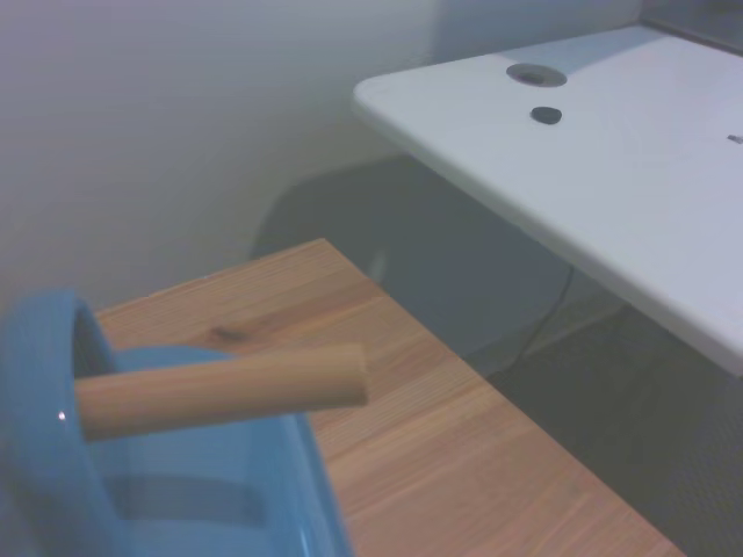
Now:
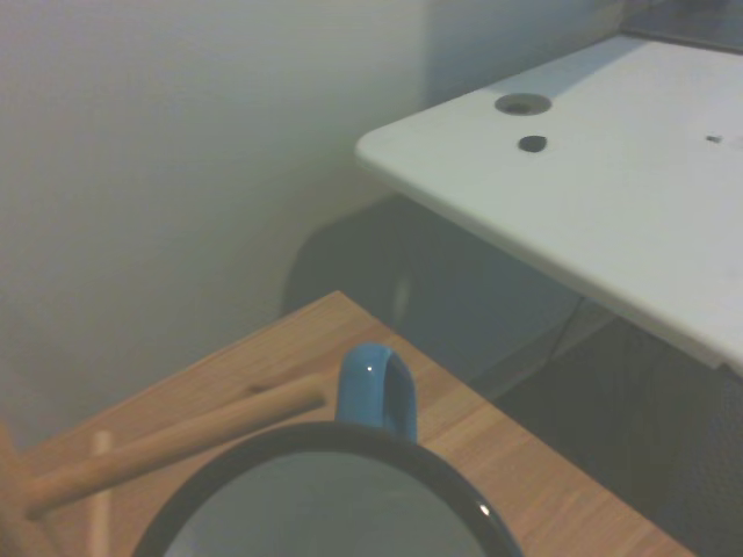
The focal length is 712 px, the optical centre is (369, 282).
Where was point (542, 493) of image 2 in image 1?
[545, 492]
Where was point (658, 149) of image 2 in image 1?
[679, 139]
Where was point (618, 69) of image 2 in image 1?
[636, 56]
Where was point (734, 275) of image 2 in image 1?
out of view
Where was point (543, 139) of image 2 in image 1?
[558, 113]
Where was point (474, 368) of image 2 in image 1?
hidden
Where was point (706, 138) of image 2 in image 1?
[727, 138]
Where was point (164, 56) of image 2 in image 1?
out of view
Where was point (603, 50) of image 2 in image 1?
[620, 36]
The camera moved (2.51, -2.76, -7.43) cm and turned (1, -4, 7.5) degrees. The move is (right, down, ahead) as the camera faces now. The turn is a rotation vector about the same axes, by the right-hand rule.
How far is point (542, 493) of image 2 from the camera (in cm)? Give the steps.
Same point in image 1: (545, 492)
Lens distortion: small
Corrected for the turn = (545, 492) rotated by (-1, 4, -7.5) degrees = (627, 481)
Parallax in x = 627 − 542 = 85 px
Pixels from centre = 627 − 369 = 258 px
Depth = (focal length × move right − pixels from centre × move ahead) / parallax = (712 × 2.51 − 258 × (-7.43)) / 85 = (1787.12 − (-1916.94)) / 85 = 3704.06 / 85 = 43.6 cm
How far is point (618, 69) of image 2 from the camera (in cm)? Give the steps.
Same point in image 1: (636, 56)
Lens distortion: small
Corrected for the turn = (636, 56) rotated by (-1, 4, -7.5) degrees = (660, 27)
Parallax in x = 660 − 618 = 42 px
Pixels from centre = 660 − 369 = 291 px
Depth = (focal length × move right − pixels from centre × move ahead) / parallax = (712 × 2.51 − 291 × (-7.43)) / 42 = (1787.12 − (-2162.13)) / 42 = 3949.25 / 42 = 94.0 cm
